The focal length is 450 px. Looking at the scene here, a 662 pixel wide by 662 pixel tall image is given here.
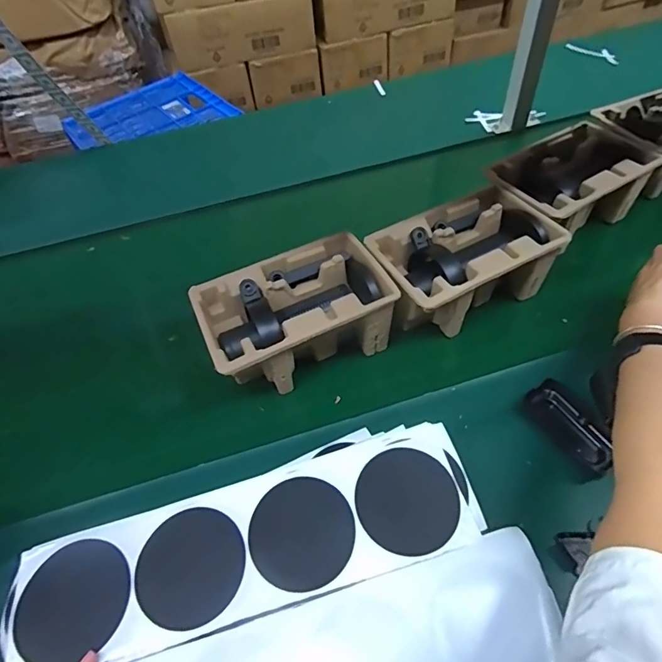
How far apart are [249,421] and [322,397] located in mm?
96

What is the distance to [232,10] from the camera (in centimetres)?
149.1

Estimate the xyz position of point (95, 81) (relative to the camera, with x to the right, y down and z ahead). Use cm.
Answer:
(-83.5, -88.7, 159.8)

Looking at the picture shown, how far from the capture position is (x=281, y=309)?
564mm

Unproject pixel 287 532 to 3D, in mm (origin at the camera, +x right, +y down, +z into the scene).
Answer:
(-39, 182, 407)

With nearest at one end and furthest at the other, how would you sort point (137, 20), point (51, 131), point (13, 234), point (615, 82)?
point (13, 234), point (615, 82), point (51, 131), point (137, 20)

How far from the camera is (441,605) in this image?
14.62 inches

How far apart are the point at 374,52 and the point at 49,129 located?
1.236 meters

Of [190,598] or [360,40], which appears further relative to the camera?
[360,40]

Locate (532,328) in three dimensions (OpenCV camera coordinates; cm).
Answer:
(27.0, -0.3, 60.1)

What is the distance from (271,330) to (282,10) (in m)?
1.479

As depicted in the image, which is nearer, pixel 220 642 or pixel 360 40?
pixel 220 642

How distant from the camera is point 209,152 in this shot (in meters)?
1.174

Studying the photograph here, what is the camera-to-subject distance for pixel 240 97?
5.533 ft

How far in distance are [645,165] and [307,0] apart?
1.364m

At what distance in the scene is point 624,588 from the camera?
230 millimetres

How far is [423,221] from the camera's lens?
0.597 m

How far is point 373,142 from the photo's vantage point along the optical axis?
1.319 metres

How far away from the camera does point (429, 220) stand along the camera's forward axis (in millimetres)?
611

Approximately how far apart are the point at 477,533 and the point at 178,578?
0.266 meters

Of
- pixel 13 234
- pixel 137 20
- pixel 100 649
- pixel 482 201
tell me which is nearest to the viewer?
pixel 100 649

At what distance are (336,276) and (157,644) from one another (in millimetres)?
418

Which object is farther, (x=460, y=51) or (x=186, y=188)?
(x=460, y=51)
